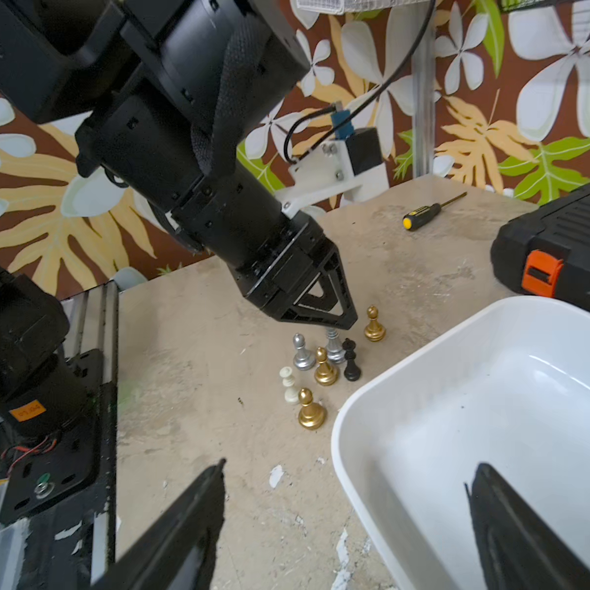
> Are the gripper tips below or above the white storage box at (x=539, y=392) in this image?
Below.
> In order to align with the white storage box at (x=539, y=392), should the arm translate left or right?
Right.
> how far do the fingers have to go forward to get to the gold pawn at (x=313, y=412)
17.1 centimetres.
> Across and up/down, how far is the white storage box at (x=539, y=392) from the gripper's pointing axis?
Right by 17.6 centimetres, down by 12.3 centimetres.
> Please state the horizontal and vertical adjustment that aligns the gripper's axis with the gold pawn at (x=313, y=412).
Left by 3.2 centimetres, down by 14.6 centimetres.
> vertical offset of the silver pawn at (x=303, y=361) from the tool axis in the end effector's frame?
Down by 14.3 centimetres.
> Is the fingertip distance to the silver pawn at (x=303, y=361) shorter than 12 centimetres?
Nope.
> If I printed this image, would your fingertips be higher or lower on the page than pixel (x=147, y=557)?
Higher.
